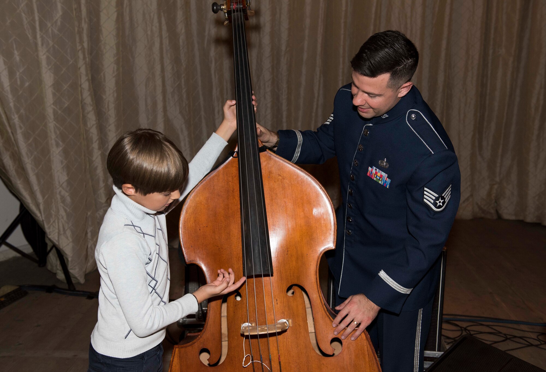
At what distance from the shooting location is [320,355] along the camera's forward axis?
111cm

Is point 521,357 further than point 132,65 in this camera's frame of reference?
No

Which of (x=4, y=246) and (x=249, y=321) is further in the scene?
(x=4, y=246)

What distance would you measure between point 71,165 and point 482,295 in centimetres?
241

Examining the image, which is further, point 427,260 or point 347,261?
point 347,261

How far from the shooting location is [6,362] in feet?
6.70

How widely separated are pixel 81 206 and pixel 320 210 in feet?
5.81

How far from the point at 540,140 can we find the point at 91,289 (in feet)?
10.7

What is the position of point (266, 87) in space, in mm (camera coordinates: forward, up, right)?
(2988, 652, -42)

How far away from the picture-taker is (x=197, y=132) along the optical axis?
2.92 m

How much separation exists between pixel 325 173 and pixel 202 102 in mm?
978

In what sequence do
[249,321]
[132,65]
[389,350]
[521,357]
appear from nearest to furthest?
[249,321], [389,350], [521,357], [132,65]

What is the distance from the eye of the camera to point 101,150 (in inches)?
102

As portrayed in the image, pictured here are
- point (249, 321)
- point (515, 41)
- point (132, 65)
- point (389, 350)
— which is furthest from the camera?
point (515, 41)

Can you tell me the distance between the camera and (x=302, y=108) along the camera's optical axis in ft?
10.1

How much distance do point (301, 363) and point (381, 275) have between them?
0.35 m

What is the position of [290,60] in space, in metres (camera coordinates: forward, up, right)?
(2.98, 0.83, 0.12)

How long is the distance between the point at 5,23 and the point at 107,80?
21.7 inches

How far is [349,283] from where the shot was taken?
1.47 meters

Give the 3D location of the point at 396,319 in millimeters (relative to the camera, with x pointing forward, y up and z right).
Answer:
(1371, -406, 375)

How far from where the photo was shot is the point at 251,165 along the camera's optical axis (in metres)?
1.26

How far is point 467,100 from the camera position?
10.9ft

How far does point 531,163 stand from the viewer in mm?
3395
